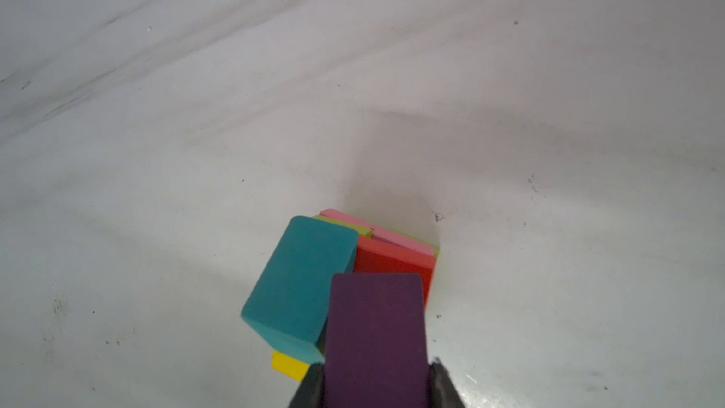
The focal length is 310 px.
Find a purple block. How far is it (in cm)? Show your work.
Position in the image: (377, 354)
Edges: (325, 355), (426, 355)
Span in the image = 426 − 325 = 101 px
True span ≈ 2.9 cm
Distance from the camera = focal length × true span / span in the image = 310 × 2.9 / 101 = 8.9 cm
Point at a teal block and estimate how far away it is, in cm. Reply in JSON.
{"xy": [287, 304], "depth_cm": 10.6}
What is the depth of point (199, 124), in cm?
21.6
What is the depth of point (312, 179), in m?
0.193
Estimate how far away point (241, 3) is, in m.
0.198
